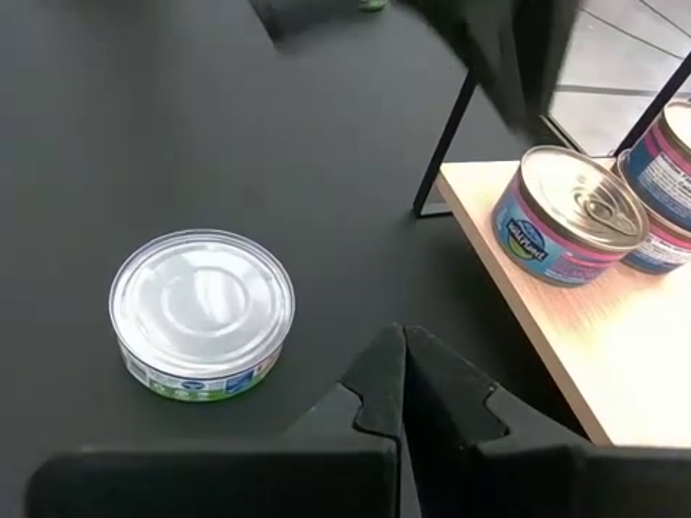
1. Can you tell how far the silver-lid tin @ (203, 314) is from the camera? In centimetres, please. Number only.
21.9
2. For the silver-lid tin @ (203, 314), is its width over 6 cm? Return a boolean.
True
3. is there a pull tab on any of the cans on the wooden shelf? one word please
yes
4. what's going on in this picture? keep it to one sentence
a black gripper is over a dark surface with a single can on it, and a light wooden shelf on the right holds a few more cans with pink and blue labels.
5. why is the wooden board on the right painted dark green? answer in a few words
it isn't, it's light wood
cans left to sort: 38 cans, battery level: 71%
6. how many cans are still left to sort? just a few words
38 cans
